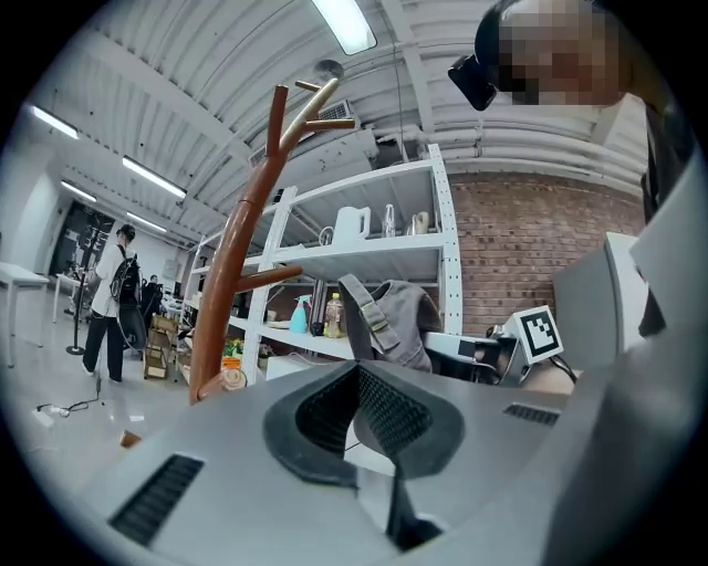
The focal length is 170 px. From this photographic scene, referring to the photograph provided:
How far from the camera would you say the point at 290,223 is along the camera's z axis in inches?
51.32

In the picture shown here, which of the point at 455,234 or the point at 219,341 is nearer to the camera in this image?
the point at 219,341

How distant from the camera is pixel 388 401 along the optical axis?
0.074 m

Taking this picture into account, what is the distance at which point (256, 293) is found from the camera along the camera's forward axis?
2.941 feet

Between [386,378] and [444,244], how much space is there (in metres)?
0.560

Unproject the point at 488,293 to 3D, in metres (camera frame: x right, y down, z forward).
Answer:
(0.908, 0.092, 0.966)

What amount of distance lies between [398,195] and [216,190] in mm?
3145

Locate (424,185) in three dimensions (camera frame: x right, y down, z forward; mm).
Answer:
(367, -509, 786)

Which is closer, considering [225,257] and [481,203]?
[225,257]

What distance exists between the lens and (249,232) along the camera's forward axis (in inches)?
6.32

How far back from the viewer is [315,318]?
53.72 inches

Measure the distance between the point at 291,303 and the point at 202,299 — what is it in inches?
62.67

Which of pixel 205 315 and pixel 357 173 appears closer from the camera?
pixel 205 315

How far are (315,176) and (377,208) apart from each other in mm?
1042

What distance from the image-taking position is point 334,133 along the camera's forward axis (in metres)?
1.188

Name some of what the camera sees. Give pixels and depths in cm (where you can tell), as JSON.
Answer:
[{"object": "stand", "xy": [239, 276], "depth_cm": 15.4}, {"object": "cap", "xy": [397, 322]}]

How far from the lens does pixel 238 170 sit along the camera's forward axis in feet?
6.022

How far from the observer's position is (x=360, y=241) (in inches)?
27.01
